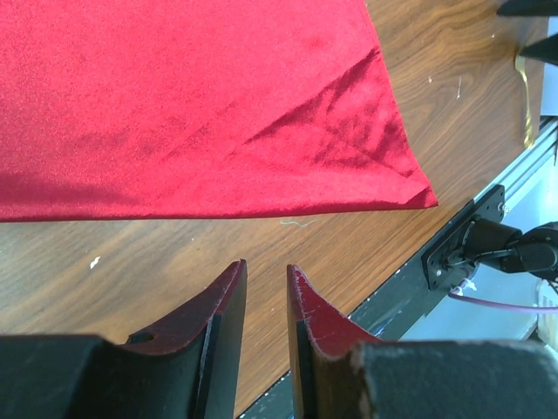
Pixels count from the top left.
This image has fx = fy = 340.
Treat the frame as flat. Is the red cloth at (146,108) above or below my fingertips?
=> Above
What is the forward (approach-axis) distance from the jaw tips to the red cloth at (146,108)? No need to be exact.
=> 0.11 m
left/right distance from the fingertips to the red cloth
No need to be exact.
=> Left by 0.08 m
